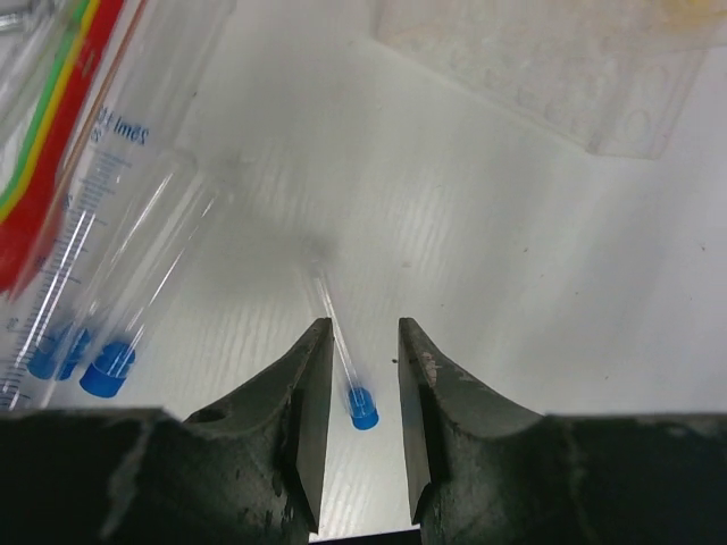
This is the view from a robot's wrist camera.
pixel (284,225) distance from viewpoint: 7 in.
pixel (93,136) distance from viewpoint: 5 in.
measured distance pixel (509,269) to pixel (131,86): 7 in.
3D dist pixel (520,219) to pixel (360,184): 3 in.
pixel (360,184) depth estimate: 7 in.
